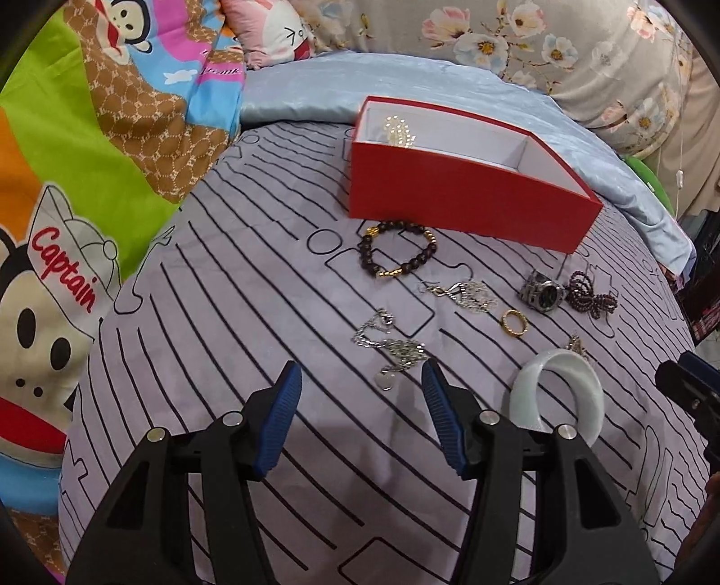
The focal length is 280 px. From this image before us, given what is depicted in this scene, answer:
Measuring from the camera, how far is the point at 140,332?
13.9 centimetres

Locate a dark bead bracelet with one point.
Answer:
[396,254]

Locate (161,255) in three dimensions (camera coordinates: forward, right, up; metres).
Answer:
(0.174, -0.154, 0.029)

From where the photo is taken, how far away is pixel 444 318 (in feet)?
0.553

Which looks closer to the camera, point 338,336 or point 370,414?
point 370,414

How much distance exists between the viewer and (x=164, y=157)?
0.282 m

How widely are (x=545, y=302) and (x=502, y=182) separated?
95 millimetres

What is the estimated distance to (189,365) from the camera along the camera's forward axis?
13.3 centimetres

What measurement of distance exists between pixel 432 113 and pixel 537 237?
0.204 m

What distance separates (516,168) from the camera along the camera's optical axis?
32.6 cm

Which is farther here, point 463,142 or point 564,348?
point 463,142

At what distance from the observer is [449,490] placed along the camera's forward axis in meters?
0.106

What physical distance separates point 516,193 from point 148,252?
0.972ft

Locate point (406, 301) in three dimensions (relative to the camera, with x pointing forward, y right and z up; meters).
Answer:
(0.174, 0.029, -0.006)

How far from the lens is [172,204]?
0.285 meters

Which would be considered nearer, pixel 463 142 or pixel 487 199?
pixel 487 199

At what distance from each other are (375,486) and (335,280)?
124 mm

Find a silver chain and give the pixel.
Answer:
(389, 346)

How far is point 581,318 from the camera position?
17.6 centimetres
